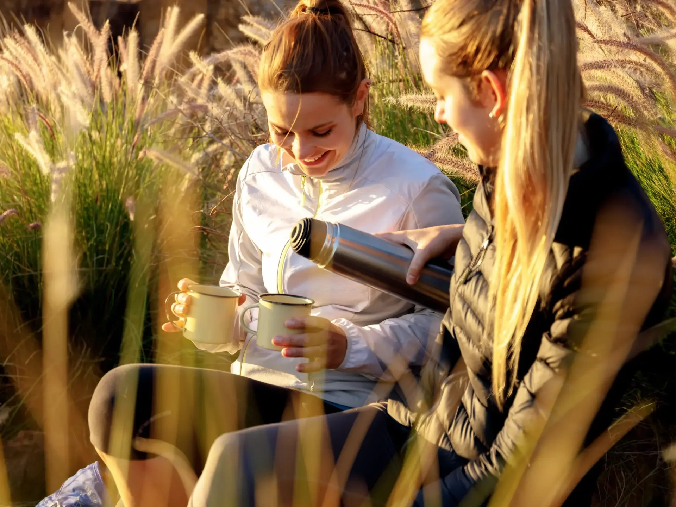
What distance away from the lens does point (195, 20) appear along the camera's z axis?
3363 millimetres

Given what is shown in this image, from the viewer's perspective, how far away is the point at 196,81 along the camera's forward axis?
3.40 meters

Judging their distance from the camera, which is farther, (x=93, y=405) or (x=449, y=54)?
(x=93, y=405)

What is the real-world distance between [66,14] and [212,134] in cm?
464

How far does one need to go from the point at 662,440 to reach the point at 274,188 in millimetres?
1199

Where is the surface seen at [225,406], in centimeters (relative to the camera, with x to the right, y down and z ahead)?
(-26, 35, 202)

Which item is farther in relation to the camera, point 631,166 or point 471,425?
point 631,166

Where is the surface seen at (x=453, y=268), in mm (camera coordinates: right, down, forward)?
(245, 32, 1829)

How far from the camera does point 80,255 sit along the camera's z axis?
2.96 m

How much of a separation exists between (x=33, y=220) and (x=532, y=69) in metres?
2.18

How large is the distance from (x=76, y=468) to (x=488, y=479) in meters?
1.95

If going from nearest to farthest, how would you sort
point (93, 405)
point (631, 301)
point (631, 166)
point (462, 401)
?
point (631, 301) < point (462, 401) < point (93, 405) < point (631, 166)

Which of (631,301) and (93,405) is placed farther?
(93,405)

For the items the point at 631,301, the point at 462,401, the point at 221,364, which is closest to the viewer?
the point at 631,301

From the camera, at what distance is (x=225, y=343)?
210 centimetres

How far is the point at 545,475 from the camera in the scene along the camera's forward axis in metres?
1.41

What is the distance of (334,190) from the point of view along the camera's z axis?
226 cm

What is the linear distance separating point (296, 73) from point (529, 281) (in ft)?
3.02

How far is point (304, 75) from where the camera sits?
6.81 ft

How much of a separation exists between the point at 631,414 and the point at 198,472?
1061mm

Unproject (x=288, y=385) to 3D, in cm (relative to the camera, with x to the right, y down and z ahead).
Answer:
(-12, 33, 218)

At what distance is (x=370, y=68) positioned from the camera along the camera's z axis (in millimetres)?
3337

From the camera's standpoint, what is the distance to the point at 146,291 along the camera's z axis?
3.02m
